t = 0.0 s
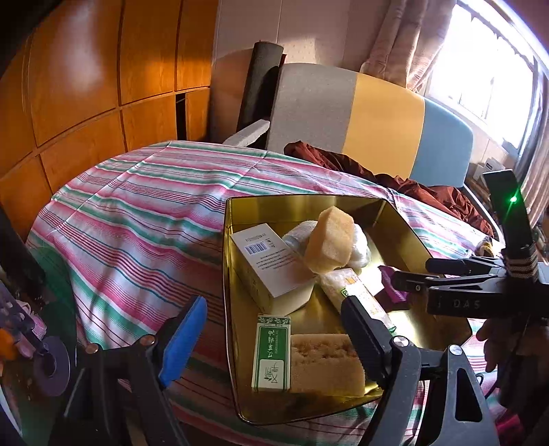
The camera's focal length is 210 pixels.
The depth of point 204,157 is fifty-one centimetres.
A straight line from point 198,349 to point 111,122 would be eighty-five centimetres long.
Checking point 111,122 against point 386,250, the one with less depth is point 386,250.
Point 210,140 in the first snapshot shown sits one hundred thirty-one centimetres from the camera.
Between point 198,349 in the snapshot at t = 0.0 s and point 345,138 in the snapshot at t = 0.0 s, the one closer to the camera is point 198,349 in the snapshot at t = 0.0 s.
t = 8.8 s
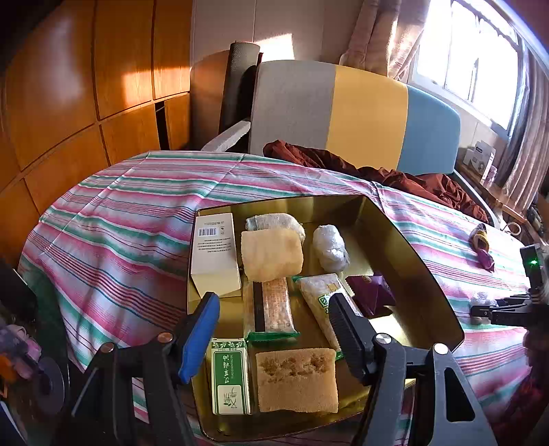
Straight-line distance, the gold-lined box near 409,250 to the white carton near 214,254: twenty-five centimetres.
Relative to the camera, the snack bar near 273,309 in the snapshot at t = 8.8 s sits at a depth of twenty-one centimetres.
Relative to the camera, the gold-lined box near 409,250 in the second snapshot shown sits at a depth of twenty-five centimetres.
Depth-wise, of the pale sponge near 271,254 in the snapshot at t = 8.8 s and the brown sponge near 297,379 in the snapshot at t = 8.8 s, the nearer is the brown sponge.
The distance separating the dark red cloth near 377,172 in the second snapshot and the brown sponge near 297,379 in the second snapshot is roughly fifty-three centimetres.
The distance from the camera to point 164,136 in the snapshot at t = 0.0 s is eighty-eight centimetres.
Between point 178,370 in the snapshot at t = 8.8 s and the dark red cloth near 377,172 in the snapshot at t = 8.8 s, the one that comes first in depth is point 178,370 in the snapshot at t = 8.8 s.
